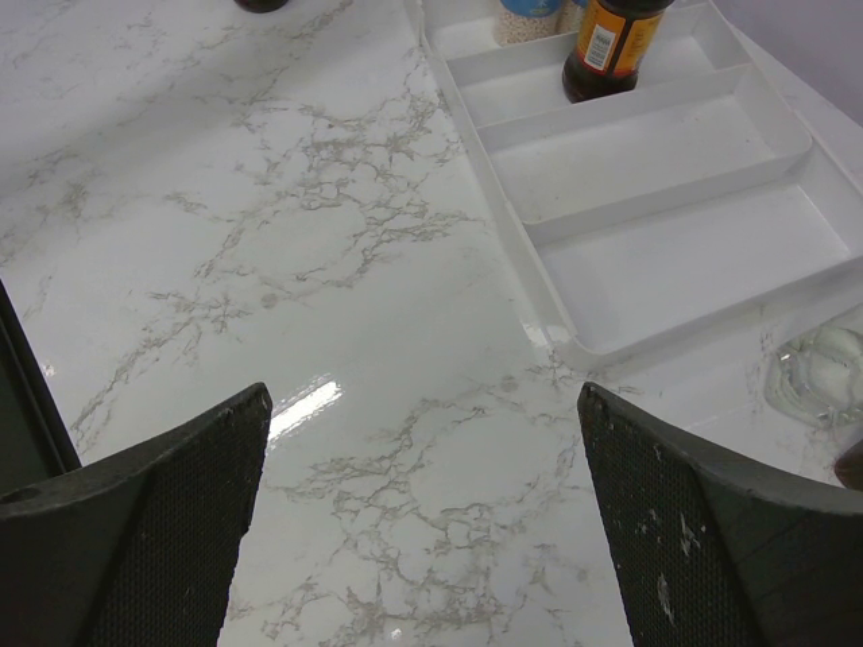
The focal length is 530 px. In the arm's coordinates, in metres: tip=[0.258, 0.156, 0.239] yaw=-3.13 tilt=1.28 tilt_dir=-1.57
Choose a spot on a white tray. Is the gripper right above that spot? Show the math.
White tray: at (672, 202)
Spot straight below the gripper: (418, 490)
Offset right in the picture ~ 0.209 m
Offset up in the picture ~ 0.223 m
Picture right, in the arm's axes = (cos(yaw), sin(yaw)) = (cos(-3.13), sin(-3.13)) = (-1.000, -0.012)
Picture up, in the arm's axes = (-sin(yaw), cos(yaw)) = (0.012, -1.000)
Move = offset right * picture right + offset up * picture up = 0.209 * (-1.000, -0.012) + 0.223 * (0.012, -1.000) = (-0.206, -0.226) m
Goal = tip + move = (0.258, 0.156) + (-0.206, -0.226) = (0.052, -0.070) m
Length of the move = sqrt((-0.206)**2 + (-0.226)**2) = 0.306 m
Lined up (within 0.02 m)? 0.306 >= 0.02, so no
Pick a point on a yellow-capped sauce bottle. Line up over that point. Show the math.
Yellow-capped sauce bottle: at (618, 27)
Spot straight below the gripper: (418, 490)
Offset right in the picture ~ 0.153 m
Offset up in the picture ~ 0.326 m
Picture right, in the arm's axes = (cos(yaw), sin(yaw)) = (cos(-3.13), sin(-3.13)) = (-1.000, -0.012)
Picture up, in the arm's axes = (-sin(yaw), cos(yaw)) = (0.012, -1.000)
Move = offset right * picture right + offset up * picture up = 0.153 * (-1.000, -0.012) + 0.326 * (0.012, -1.000) = (-0.149, -0.328) m
Goal = tip + move = (0.258, 0.156) + (-0.149, -0.328) = (0.109, -0.172) m
Length of the move = sqrt((-0.149)**2 + (-0.328)**2) = 0.360 m
Already lined up (within 0.02 m)? 0.360 >= 0.02, so no
